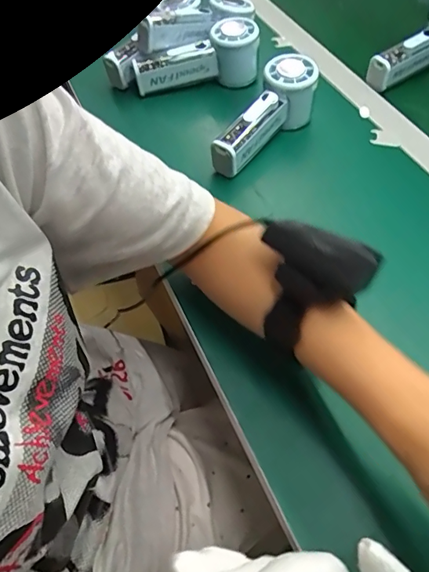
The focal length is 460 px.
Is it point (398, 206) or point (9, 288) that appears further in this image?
point (398, 206)

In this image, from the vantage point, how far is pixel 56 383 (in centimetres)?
27.7

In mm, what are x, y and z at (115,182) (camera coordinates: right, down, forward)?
(-61, -64, 283)

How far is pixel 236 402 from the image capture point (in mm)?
337

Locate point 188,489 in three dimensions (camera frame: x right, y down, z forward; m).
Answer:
(-0.025, 0.198, 0.444)

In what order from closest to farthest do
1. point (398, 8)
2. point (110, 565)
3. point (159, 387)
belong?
1. point (110, 565)
2. point (159, 387)
3. point (398, 8)

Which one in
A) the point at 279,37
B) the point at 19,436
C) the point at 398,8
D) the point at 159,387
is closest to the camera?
the point at 19,436

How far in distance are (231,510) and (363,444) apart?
0.635 feet

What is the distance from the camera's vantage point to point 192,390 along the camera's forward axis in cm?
55.0

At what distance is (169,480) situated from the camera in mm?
447

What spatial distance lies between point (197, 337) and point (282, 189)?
251 mm

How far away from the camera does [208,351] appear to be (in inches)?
14.24

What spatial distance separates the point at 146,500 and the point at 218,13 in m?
0.550

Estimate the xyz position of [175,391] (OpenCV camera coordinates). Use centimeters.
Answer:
(-4.4, 12.0, 52.4)

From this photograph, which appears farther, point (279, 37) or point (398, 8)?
point (398, 8)

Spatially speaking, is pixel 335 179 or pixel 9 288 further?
pixel 335 179

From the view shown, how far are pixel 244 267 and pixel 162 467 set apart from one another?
9.96 inches

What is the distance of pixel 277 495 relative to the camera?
30.2cm

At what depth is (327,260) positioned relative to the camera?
0.266 m

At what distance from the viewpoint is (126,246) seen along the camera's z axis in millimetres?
315

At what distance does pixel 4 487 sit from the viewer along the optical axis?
22.3 centimetres

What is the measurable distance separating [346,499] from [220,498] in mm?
187

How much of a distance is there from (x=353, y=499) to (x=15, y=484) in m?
0.207
